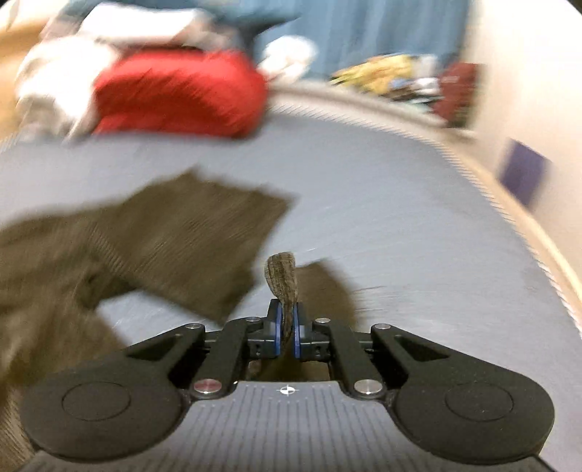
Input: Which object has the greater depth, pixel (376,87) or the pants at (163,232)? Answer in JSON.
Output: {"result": "pixel (376,87)"}
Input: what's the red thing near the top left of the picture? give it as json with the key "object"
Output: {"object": "red pillow or cushion"}
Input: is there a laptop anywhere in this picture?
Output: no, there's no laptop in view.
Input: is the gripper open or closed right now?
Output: the gripper is closed, or very nearly so, with its fingertips together.
